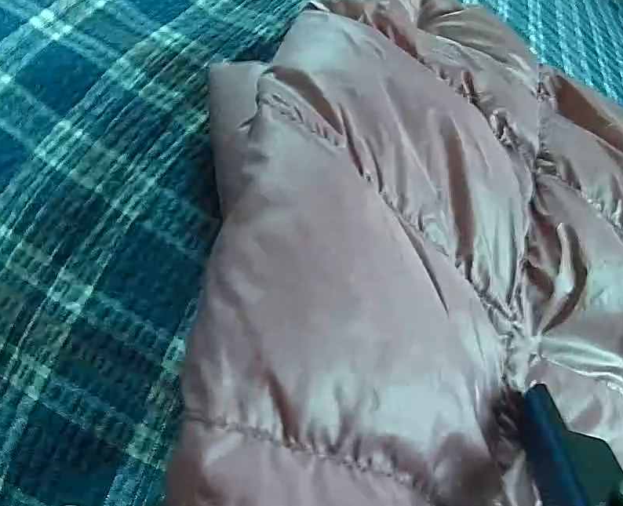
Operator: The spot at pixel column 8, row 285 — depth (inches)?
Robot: 4.2
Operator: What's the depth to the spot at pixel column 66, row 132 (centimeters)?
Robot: 13.1
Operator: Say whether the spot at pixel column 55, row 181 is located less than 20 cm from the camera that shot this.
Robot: Yes
